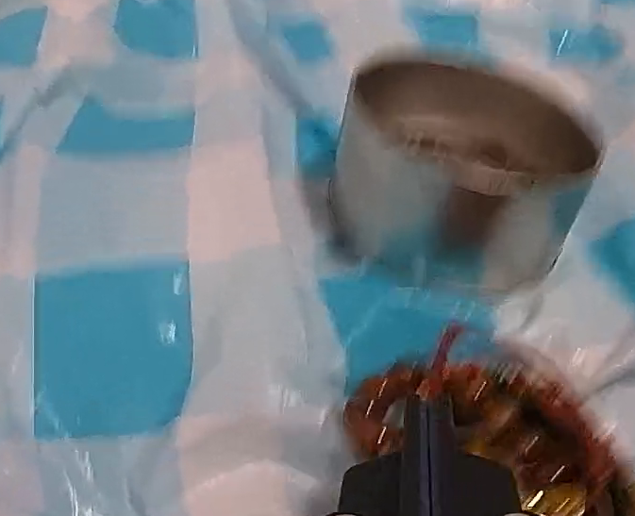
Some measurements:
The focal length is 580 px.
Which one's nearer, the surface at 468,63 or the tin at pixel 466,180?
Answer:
tin at pixel 466,180
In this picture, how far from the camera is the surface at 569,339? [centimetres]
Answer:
18.3
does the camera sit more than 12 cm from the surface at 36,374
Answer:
yes
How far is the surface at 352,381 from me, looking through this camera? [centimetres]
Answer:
17.5
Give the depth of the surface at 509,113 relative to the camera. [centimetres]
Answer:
23.8
